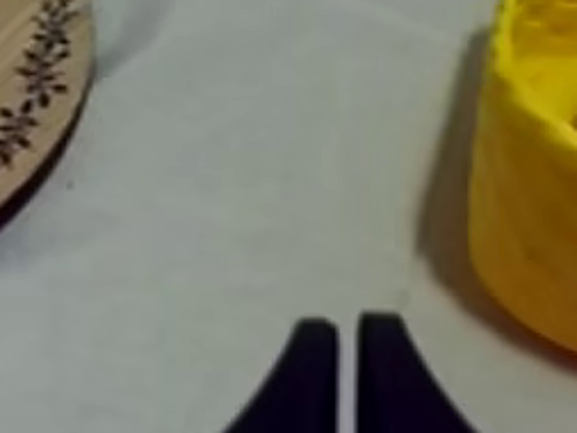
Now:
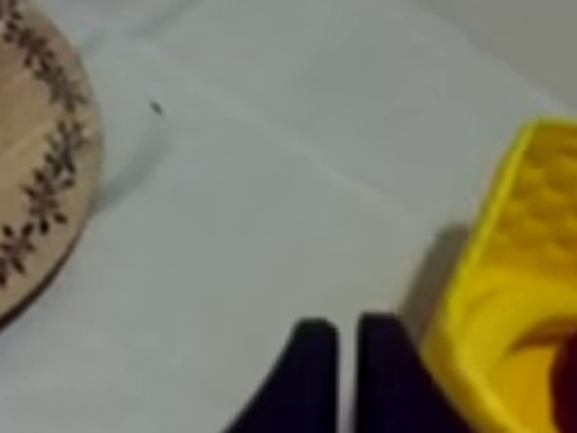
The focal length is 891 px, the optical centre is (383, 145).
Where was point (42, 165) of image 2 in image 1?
[32, 44]
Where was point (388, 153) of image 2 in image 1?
out of view
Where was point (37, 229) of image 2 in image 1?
[37, 103]
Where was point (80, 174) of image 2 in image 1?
[75, 44]
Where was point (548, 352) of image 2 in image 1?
out of view
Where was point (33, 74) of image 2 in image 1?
out of view
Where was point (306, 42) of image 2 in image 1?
out of view
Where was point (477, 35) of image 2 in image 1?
out of view
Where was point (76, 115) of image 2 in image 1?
out of view
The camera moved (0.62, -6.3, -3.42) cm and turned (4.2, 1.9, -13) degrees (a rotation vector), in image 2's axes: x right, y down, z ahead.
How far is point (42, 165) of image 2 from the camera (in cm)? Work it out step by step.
Same point in image 1: (32, 44)
Lens distortion: too large to triangulate
Depth ≈ 40.7 cm
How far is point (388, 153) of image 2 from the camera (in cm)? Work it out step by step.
Same point in image 1: out of view, so can't triangulate
Depth ≈ 53.8 cm
